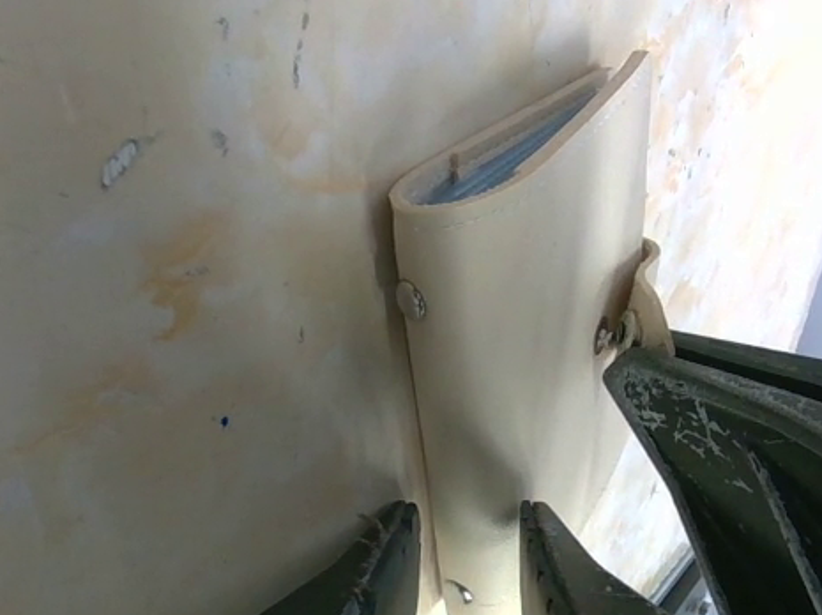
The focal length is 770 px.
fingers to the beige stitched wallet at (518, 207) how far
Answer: I'd put it at 0.061 metres.
